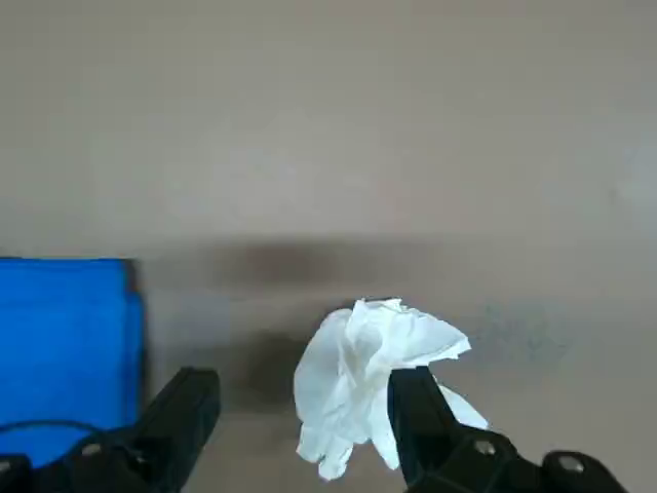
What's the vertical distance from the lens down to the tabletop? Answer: approximately 25.3 cm
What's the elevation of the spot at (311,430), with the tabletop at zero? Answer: approximately 3.6 cm
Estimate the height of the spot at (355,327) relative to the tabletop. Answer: approximately 2.8 cm
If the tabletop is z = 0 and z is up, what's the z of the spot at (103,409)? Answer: approximately 1.8 cm
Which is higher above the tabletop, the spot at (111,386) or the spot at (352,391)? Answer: the spot at (352,391)
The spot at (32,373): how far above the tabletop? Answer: approximately 1.8 cm
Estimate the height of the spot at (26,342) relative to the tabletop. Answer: approximately 1.8 cm
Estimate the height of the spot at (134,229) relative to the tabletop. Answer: approximately 0.0 cm
